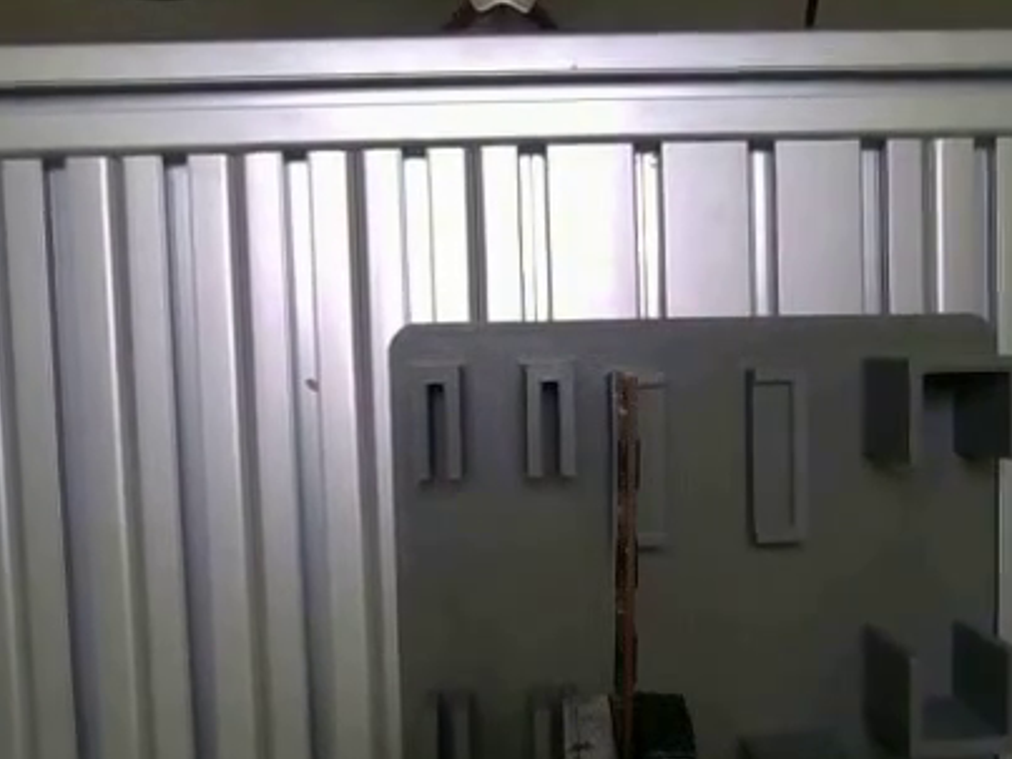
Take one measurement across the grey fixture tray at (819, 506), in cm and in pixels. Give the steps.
Actual span: about 20.7 cm
Opposite edges: (398, 571), (995, 571)
Span in pixels = 995 - 398 = 597 px
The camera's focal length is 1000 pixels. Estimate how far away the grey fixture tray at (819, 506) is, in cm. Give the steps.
Depth = focal length * actual span / span in pixels = 1000 * 20.7 / 597 = 34.7 cm
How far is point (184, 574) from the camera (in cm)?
33.7
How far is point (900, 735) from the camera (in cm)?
31.6
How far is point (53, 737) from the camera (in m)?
0.336
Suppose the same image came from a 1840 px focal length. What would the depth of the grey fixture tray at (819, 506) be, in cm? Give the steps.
Depth = focal length * actual span / span in pixels = 1840 * 20.7 / 597 = 63.8 cm
